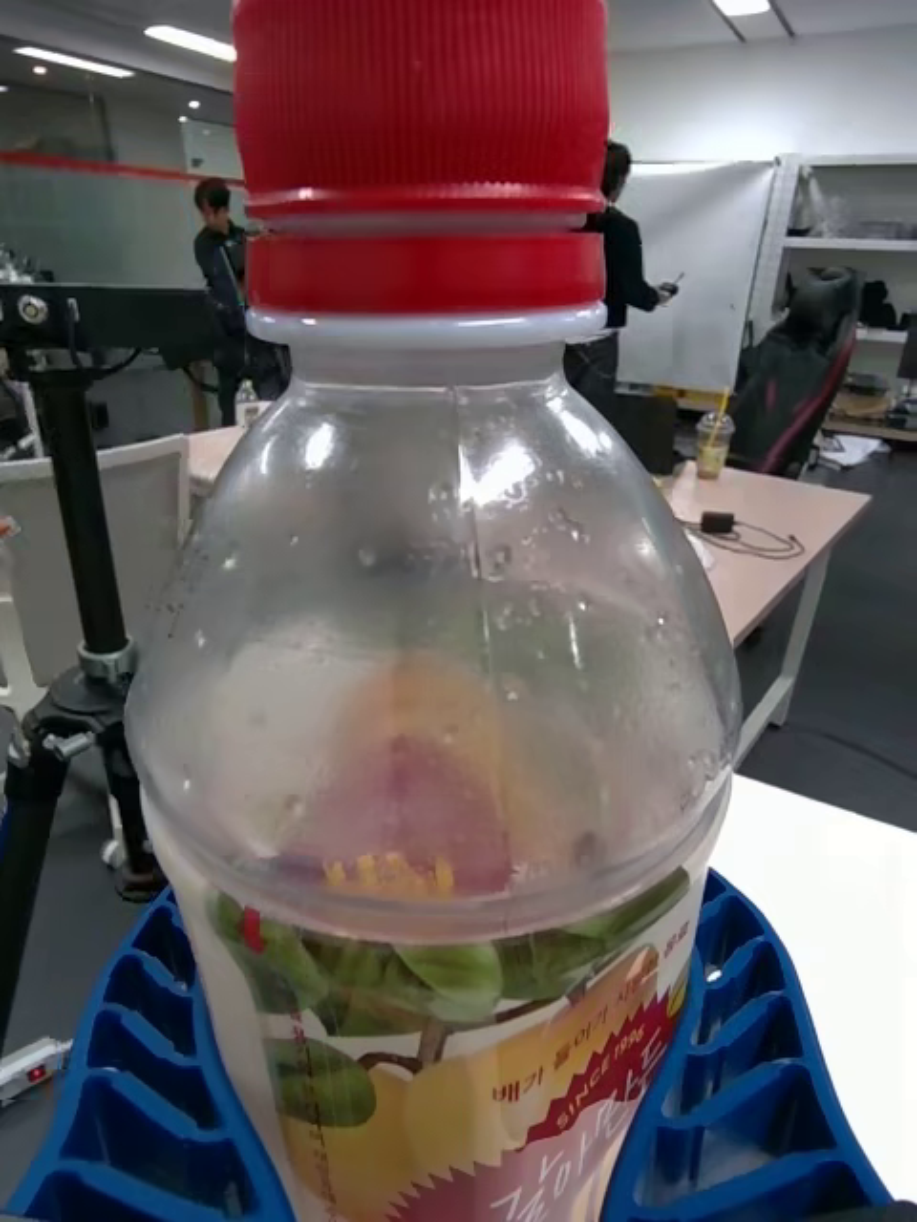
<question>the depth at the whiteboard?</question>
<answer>198.8 in.</answer>
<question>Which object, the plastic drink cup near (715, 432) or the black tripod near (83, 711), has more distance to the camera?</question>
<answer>The plastic drink cup.</answer>
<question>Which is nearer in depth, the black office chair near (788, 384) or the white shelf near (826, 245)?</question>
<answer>The black office chair.</answer>
